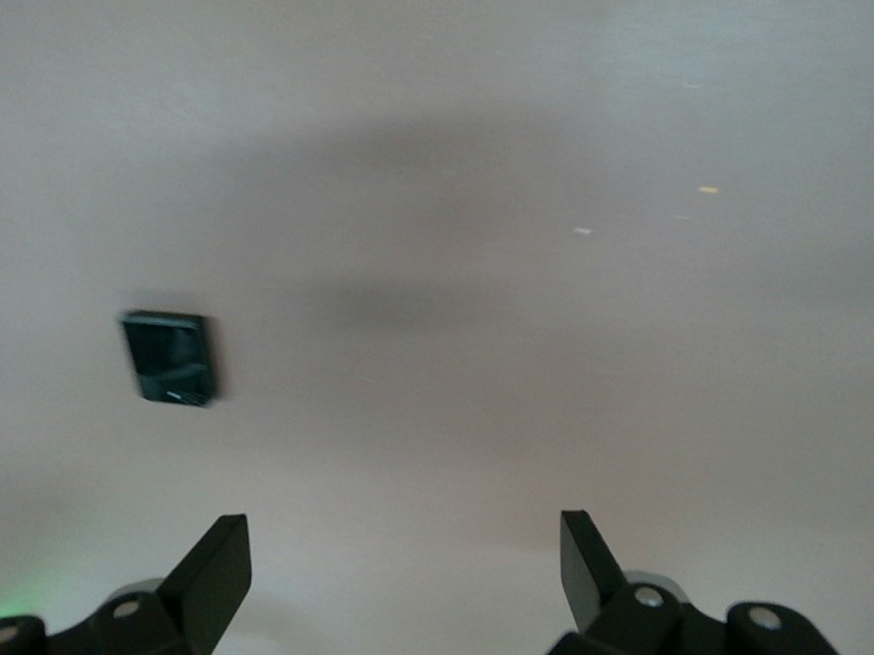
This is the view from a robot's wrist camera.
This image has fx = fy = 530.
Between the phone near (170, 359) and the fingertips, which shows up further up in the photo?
The phone near (170, 359) is further up in the photo.
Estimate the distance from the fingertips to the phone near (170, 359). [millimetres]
The phone near (170, 359) is 365 millimetres away.
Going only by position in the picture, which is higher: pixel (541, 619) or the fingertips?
The fingertips are higher in the picture.
